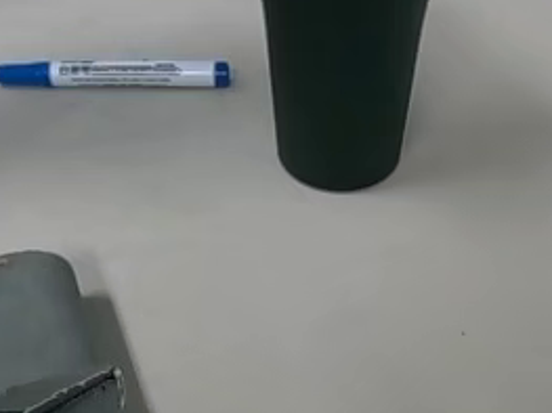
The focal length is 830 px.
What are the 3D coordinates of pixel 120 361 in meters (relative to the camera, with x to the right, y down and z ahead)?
(-0.061, 0.061, 0.323)

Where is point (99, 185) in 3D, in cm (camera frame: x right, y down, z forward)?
(-8.5, -0.9, 40.7)

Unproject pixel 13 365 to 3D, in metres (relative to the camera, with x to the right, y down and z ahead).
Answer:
(-0.094, 0.057, 0.295)

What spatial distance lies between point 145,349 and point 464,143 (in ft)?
0.641

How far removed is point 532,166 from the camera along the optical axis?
1.329 feet

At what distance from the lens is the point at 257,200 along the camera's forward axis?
39.5 centimetres

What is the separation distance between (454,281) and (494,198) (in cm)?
6.1

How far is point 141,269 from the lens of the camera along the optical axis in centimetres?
36.2

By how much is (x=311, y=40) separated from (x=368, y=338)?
0.126 metres

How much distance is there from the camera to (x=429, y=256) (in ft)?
1.185

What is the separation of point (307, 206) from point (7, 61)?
0.214 metres

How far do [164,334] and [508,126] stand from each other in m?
0.213

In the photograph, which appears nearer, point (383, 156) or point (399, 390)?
point (399, 390)

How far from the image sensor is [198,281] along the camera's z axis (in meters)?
0.354

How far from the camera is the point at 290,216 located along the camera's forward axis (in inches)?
15.15

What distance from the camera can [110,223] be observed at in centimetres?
38.5

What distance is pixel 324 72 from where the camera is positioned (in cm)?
36.4

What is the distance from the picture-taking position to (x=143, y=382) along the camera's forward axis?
1.032ft

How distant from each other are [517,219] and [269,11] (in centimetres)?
14.3
